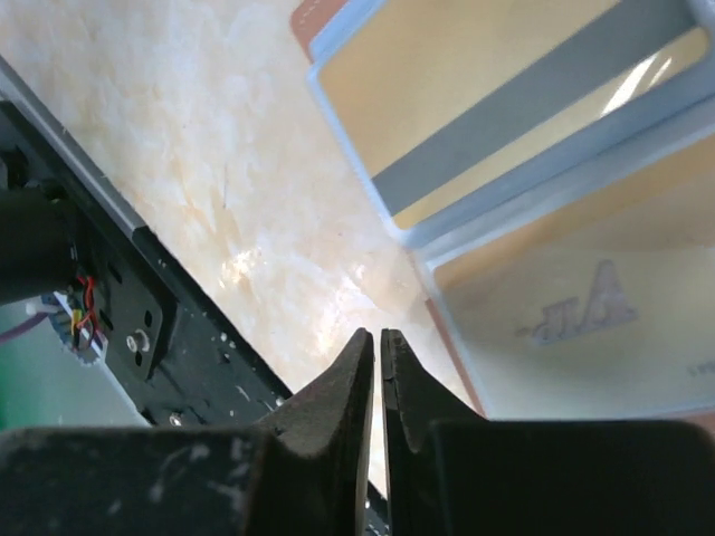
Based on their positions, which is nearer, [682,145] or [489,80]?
[682,145]

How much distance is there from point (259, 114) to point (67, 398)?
0.33 metres

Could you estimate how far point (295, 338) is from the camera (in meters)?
0.21

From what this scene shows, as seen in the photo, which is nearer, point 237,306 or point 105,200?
point 237,306

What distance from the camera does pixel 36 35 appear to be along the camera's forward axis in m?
0.28

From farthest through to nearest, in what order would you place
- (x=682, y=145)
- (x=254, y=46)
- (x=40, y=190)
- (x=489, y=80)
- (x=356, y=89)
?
(x=40, y=190), (x=254, y=46), (x=356, y=89), (x=489, y=80), (x=682, y=145)

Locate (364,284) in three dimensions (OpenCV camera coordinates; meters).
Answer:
(0.003, 0.006, 0.176)

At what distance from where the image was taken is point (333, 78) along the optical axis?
0.15 metres

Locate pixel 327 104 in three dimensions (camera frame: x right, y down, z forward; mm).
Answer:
(-9, -53, 158)

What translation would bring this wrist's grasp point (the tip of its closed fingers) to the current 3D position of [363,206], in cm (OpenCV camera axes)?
(-0.4, -4.3, 1.8)

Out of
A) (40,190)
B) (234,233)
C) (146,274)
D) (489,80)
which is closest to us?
(489,80)

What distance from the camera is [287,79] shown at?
0.17 m

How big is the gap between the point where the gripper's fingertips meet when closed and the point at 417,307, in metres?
0.02

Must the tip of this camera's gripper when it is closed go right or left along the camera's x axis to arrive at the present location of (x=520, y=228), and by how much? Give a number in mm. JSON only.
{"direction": "right", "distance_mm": 39}

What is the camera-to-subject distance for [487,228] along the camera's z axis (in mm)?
137

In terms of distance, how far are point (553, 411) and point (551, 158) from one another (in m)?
0.07

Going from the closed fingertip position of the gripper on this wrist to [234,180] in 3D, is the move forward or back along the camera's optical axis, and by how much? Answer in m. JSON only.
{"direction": "forward", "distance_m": 0.058}

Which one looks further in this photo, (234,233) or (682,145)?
(234,233)

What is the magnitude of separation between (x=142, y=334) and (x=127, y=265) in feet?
0.13

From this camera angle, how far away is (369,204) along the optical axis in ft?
0.54

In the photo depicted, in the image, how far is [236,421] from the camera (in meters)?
0.25

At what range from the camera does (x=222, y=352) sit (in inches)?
9.66

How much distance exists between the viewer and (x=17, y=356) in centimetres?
45.6

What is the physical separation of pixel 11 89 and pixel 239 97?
0.710 feet

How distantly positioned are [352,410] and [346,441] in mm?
20

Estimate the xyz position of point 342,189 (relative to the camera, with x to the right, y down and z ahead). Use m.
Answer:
(-0.005, -0.028, 0.170)

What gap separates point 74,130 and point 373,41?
220 mm
